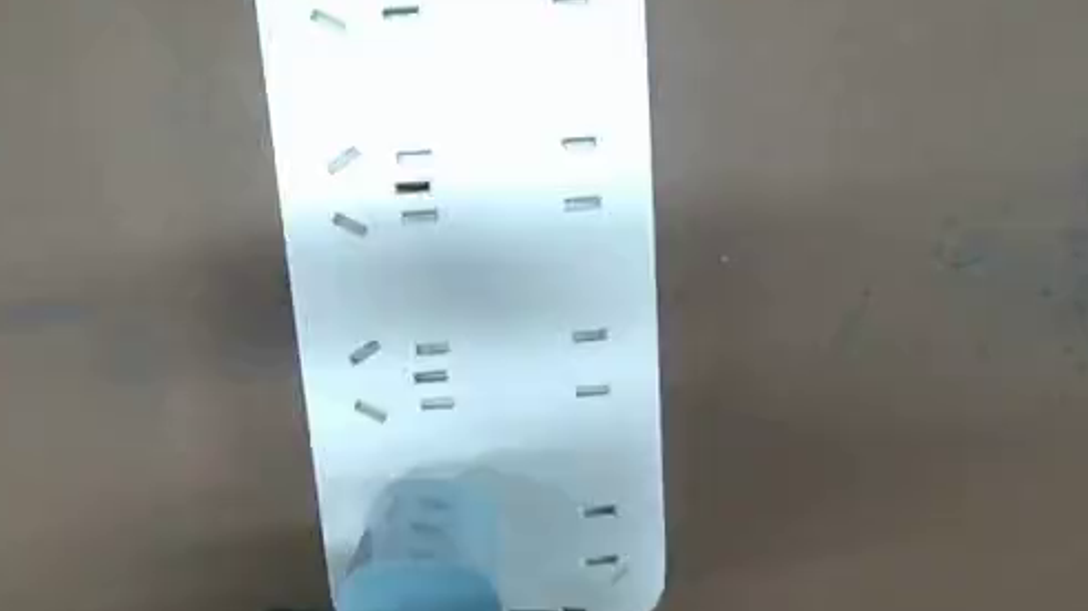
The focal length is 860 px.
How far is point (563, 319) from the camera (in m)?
0.19
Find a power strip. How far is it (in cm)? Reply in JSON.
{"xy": [459, 136], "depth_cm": 18.0}
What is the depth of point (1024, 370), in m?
0.22
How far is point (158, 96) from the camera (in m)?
0.20
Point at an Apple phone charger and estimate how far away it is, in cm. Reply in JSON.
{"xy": [419, 609], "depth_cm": 13.0}
